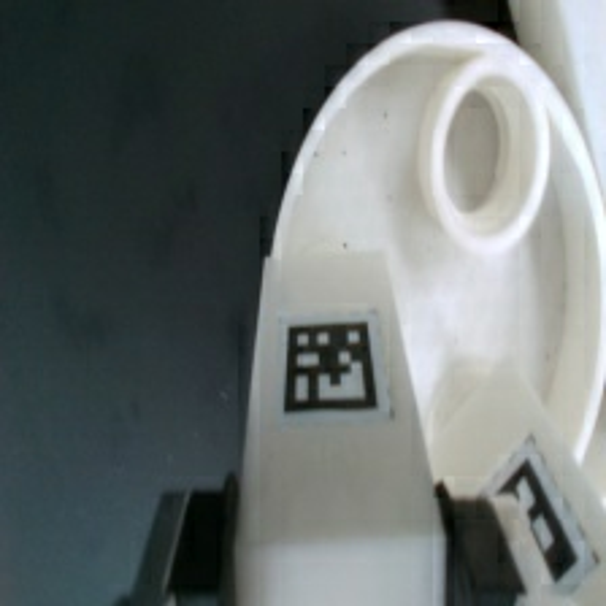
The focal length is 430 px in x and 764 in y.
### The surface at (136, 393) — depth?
6.8 inches

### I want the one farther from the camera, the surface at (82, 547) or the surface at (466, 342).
The surface at (82, 547)

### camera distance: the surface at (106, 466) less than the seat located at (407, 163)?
No

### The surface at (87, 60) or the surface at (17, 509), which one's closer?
The surface at (87, 60)

